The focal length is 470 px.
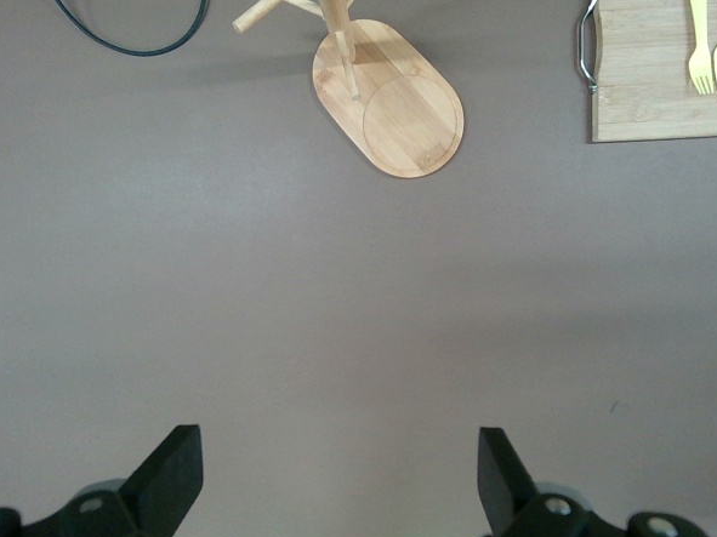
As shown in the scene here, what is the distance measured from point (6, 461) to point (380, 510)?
0.556 m

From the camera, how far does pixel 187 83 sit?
0.624 meters

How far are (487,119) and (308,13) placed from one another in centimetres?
26.6

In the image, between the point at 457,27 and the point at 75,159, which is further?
the point at 75,159

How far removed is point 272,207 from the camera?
63.6 centimetres

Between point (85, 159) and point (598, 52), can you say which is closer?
point (598, 52)

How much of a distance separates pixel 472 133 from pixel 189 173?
1.242 ft

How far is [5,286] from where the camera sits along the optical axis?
0.667 meters

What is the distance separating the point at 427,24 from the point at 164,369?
58.5 cm

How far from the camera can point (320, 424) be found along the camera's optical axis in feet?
2.183

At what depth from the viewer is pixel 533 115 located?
1.982 ft

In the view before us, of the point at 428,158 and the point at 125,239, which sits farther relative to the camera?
the point at 125,239

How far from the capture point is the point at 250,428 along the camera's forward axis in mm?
671

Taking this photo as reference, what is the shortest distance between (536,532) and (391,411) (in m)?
0.583

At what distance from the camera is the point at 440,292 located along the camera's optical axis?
2.085ft

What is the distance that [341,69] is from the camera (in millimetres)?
602

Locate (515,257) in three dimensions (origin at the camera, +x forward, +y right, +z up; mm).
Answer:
(625, 210, 14)

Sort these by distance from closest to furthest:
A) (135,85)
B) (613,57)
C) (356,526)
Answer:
(613,57) < (135,85) < (356,526)

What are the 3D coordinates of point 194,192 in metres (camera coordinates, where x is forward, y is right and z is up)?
(0.639, -0.220, 0.103)

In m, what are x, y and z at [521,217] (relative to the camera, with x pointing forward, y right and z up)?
(0.619, 0.215, 0.067)

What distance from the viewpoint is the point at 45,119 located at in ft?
2.097

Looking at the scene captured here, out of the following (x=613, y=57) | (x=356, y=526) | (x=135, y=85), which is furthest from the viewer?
(x=356, y=526)

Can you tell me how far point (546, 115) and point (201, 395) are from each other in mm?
604
